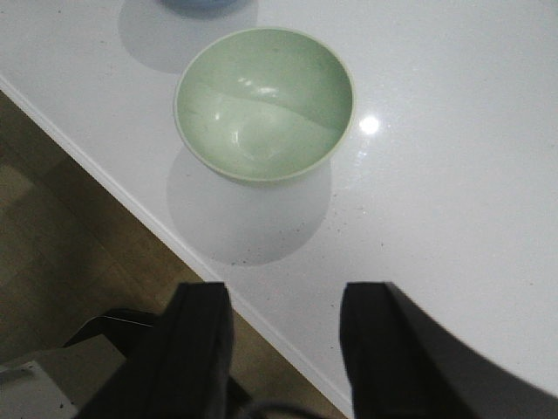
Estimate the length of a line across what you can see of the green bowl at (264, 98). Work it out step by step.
Actual span ~ 12.8 cm
Edge pixels: (174, 104), (352, 104)
Apparent span = 352 - 174 = 178 px
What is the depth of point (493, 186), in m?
0.354
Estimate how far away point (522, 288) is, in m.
0.323
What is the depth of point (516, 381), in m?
0.071
